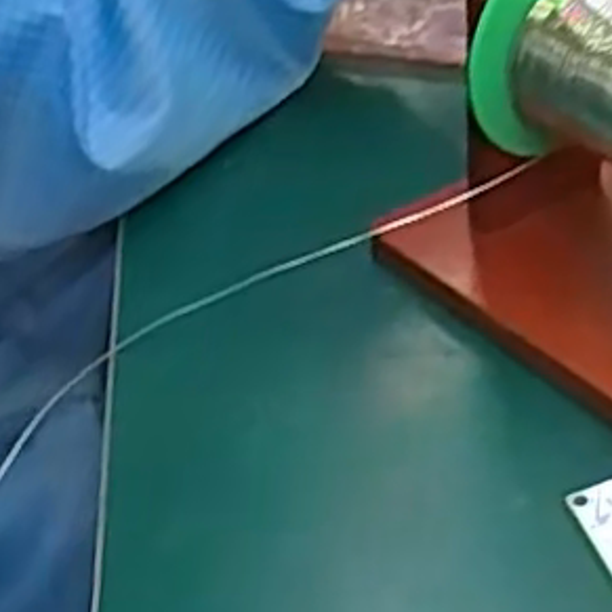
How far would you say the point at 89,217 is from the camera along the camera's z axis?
1.544 feet

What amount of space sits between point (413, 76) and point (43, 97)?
16.9 centimetres

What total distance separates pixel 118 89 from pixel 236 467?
0.15 m

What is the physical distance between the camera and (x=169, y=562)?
0.34 metres

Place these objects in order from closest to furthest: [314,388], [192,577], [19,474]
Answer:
[192,577] → [314,388] → [19,474]

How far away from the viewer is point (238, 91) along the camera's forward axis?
1.630 feet

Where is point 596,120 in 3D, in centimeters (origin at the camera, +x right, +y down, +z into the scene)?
(8.1, -5.1, 37.0)

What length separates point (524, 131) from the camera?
0.40 metres

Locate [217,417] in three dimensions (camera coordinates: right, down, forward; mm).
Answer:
(-26, 33, 386)

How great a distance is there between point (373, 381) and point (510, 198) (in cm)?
7.5

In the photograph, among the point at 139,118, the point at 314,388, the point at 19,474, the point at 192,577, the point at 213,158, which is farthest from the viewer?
the point at 19,474

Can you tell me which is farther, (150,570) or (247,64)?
(247,64)

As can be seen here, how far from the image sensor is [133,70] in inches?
18.07

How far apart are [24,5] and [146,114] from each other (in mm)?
52

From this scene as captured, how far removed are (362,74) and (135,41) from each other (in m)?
0.12

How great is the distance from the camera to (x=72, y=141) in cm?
43.2

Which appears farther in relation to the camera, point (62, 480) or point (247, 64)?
point (62, 480)

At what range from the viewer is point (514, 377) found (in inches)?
14.98

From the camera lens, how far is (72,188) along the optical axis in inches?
17.89

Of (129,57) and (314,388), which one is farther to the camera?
(129,57)

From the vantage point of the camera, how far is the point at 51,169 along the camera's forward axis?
1.468 feet

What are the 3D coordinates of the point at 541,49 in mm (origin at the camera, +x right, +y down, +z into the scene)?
(67, -72, 376)

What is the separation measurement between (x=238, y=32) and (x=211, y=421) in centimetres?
17.2
